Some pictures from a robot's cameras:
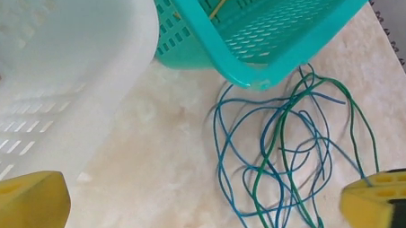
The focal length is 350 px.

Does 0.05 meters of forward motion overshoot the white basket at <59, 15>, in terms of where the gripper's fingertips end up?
Nope

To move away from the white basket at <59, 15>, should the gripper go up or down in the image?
Down

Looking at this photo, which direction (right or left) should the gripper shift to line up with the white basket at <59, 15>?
Left

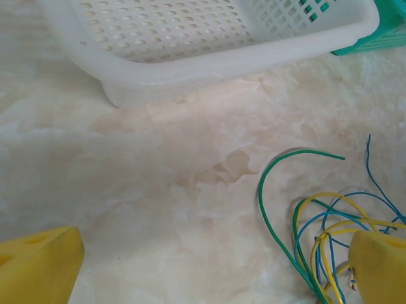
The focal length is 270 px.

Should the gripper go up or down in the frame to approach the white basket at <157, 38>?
Up

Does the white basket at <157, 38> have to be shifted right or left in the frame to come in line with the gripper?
Right

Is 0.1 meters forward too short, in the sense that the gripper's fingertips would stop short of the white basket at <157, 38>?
Yep

